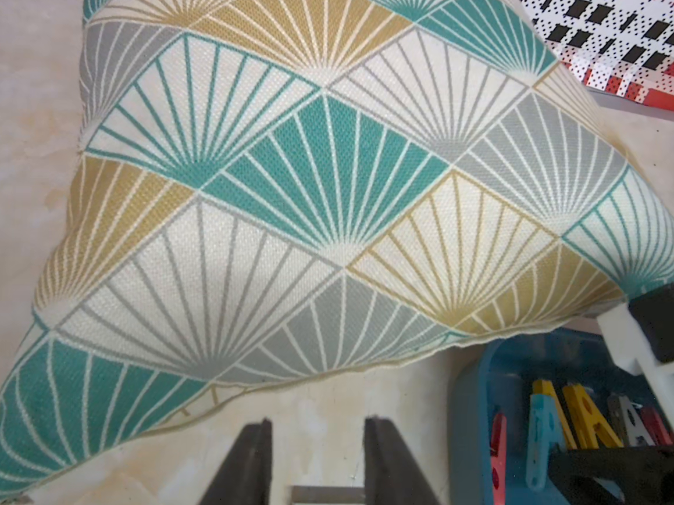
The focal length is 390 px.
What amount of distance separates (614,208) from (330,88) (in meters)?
0.17

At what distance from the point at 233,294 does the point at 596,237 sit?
20.0 centimetres

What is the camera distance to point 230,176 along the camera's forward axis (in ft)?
0.56

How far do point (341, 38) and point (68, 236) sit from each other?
0.525 ft

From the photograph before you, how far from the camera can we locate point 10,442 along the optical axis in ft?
0.51

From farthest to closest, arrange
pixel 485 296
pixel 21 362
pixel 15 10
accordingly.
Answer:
pixel 15 10
pixel 485 296
pixel 21 362

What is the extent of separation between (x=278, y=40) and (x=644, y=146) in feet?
1.72

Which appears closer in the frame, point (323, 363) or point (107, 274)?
point (107, 274)

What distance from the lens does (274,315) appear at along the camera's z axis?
0.18m

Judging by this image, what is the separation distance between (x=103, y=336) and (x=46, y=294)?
0.04 meters

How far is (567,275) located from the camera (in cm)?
23.0

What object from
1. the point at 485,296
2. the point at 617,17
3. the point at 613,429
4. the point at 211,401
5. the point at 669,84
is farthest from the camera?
the point at 669,84

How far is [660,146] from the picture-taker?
0.52 metres

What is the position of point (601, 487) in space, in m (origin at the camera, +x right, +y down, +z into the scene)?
(0.157, 0.130, 0.256)

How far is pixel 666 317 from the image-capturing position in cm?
20.1

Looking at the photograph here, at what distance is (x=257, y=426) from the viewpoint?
9.2 centimetres

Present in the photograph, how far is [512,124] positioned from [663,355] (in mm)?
127

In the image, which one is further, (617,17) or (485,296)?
(617,17)

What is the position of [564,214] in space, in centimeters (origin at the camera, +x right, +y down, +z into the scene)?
(12.3, -2.0, 22.1)

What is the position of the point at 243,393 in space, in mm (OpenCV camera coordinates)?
(-47, 65, 198)

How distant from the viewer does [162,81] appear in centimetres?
17.6

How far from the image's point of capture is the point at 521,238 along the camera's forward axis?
0.704 ft

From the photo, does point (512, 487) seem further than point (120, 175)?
Yes
